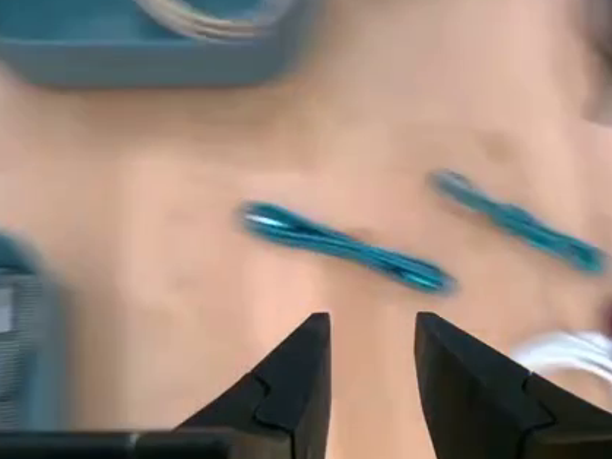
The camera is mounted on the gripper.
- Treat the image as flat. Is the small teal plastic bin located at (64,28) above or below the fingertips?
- Above
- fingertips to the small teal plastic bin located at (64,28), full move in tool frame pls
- Left 22.3 cm / up 9.1 cm / forward 31.8 cm
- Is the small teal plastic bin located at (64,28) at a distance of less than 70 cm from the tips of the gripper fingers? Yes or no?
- Yes
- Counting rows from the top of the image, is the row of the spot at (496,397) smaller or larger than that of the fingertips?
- Larger
